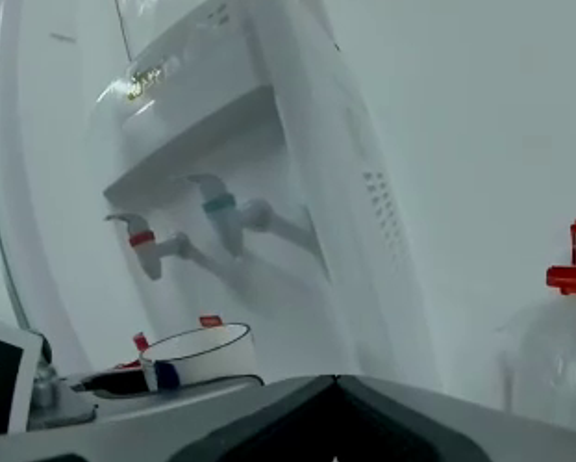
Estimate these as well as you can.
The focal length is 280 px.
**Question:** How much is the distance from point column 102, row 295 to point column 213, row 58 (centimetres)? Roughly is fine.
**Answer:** About 70cm

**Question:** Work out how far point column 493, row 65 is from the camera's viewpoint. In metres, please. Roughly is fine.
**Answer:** About 0.31m

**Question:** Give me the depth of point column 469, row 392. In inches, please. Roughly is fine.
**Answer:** About 16in

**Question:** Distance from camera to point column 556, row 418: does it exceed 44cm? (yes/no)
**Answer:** No

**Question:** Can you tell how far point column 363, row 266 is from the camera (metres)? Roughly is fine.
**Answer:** About 0.19m

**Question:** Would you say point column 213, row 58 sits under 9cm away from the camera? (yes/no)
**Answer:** No

